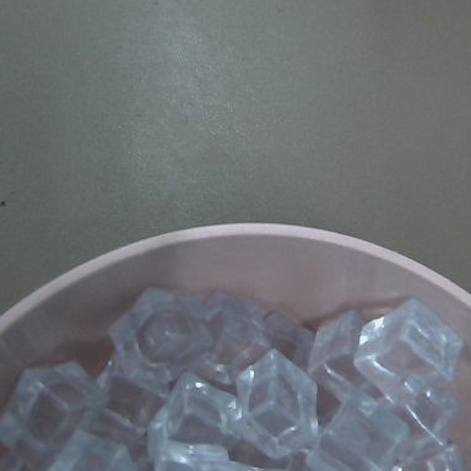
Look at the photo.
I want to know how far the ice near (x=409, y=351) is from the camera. Approx. 17.2 centimetres.
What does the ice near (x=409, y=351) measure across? Approx. 2.9 centimetres.
